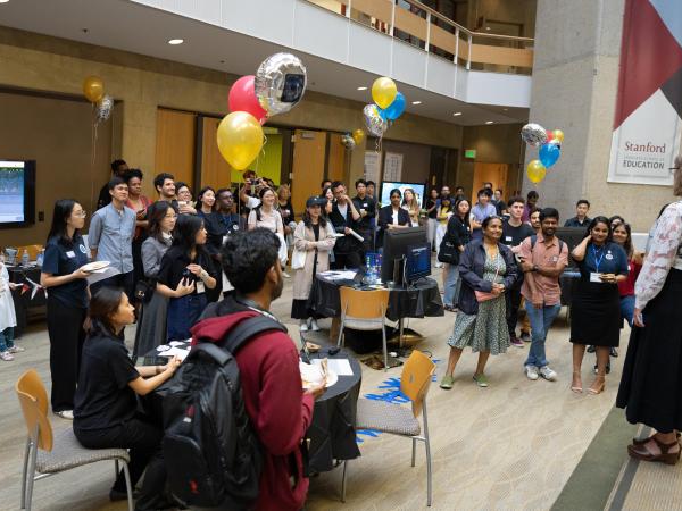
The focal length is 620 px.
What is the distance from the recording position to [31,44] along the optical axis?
8.07 metres

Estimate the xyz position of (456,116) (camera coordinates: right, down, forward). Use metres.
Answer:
(3.13, -3.80, 17.20)

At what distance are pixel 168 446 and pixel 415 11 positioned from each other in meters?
11.9

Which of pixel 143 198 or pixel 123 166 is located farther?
pixel 123 166

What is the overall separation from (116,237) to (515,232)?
4742 millimetres

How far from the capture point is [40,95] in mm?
8590

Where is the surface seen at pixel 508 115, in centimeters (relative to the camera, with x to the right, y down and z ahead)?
(425, -357, 1611)

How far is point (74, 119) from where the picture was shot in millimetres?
9128

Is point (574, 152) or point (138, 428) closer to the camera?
point (138, 428)

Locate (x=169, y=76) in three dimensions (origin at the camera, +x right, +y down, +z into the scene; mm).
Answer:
(-2820, -2950, 10150)

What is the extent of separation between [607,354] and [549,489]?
2355 millimetres

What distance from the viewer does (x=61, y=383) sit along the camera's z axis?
14.6ft

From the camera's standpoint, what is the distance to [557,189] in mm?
12851

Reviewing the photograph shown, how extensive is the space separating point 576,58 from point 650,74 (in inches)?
53.8

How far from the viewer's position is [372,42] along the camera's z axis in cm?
1038

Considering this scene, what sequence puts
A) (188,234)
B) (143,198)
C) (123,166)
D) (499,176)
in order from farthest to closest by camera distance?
(499,176), (123,166), (143,198), (188,234)

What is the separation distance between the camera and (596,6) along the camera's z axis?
12.1 m

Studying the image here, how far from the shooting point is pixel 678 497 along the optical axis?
12.7 feet

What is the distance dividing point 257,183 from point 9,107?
12.2ft

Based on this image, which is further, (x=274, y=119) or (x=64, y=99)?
(x=274, y=119)

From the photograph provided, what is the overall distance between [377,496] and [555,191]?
1040 cm

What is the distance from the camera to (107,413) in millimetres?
3034

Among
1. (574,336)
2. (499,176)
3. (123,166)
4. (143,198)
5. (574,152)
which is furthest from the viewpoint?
(499,176)
